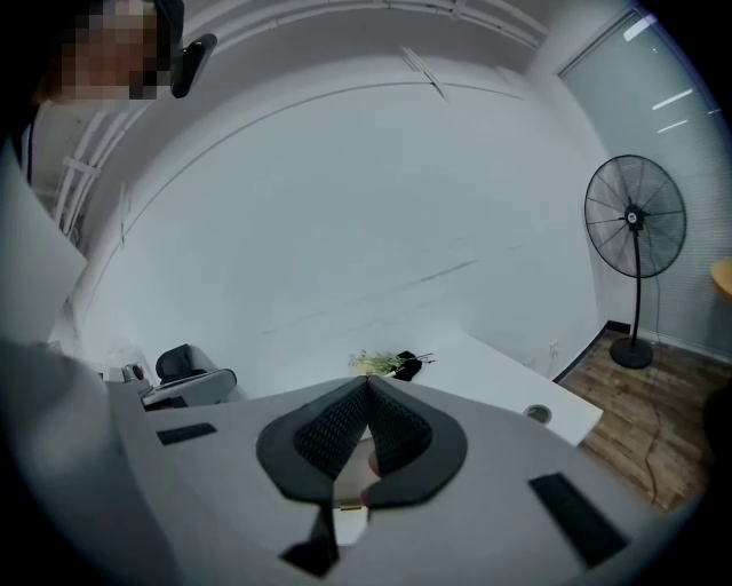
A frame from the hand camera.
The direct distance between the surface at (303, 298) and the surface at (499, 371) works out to 76 centimeters.
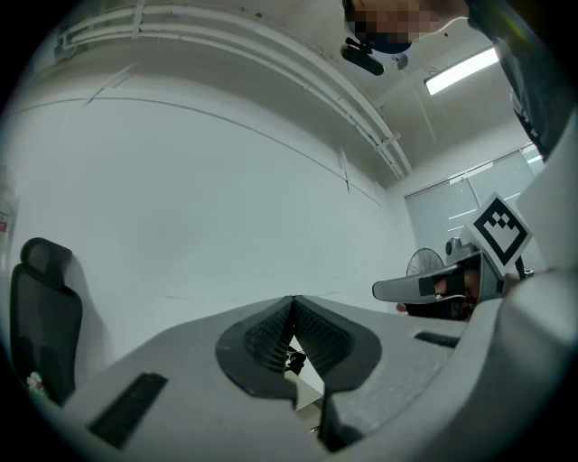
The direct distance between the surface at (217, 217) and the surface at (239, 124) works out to 77 centimeters.
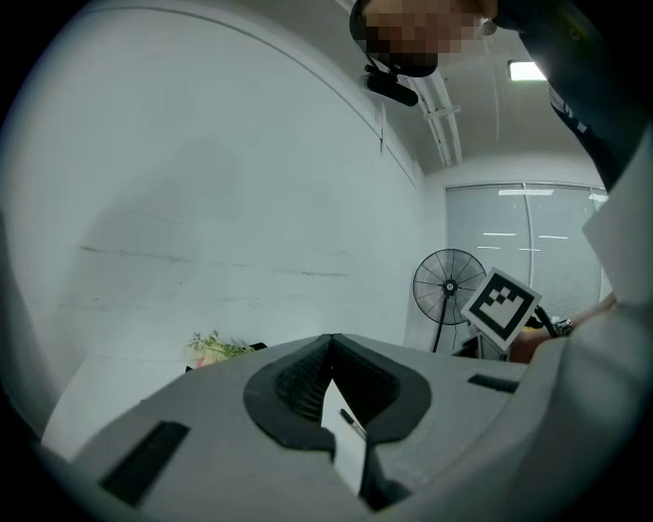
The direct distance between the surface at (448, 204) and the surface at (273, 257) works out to 237 centimeters.
